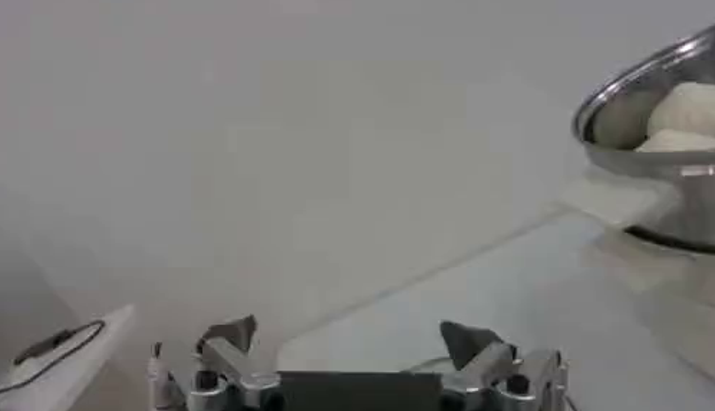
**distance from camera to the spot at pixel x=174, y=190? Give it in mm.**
719 mm

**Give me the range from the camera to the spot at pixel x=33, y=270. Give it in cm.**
75.9 cm

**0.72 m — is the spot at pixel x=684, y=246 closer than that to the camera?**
yes

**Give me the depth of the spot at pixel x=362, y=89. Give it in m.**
0.677 m

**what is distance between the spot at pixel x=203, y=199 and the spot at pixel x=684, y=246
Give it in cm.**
60.8 cm

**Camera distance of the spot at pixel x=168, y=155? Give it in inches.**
27.6 in

